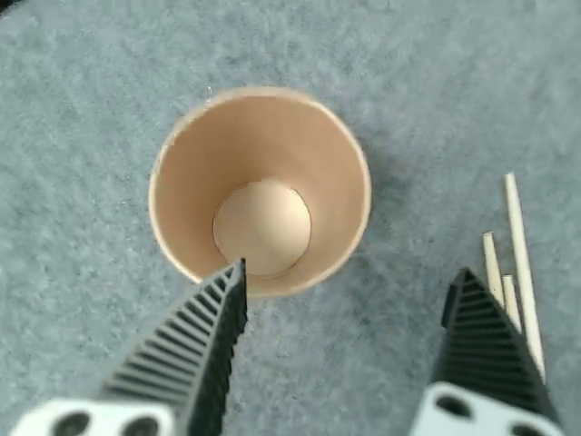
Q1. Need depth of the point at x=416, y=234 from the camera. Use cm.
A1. approx. 22.5 cm

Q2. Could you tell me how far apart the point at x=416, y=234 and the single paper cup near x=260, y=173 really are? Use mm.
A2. approx. 91 mm

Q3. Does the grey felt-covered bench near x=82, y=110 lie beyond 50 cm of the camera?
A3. nope

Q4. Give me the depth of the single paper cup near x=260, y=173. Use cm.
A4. approx. 21.3 cm

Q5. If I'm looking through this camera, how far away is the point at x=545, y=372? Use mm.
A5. approx. 214 mm

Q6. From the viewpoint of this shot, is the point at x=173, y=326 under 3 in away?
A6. nope

